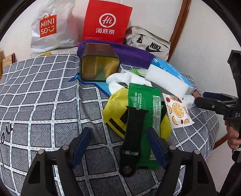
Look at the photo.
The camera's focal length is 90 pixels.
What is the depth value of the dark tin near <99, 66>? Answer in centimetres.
17.4 cm

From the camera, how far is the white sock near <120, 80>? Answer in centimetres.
16.8 cm

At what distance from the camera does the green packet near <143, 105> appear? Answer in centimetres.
12.8 cm

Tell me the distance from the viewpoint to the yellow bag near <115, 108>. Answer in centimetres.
12.4 cm

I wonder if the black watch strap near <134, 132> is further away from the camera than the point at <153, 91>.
no

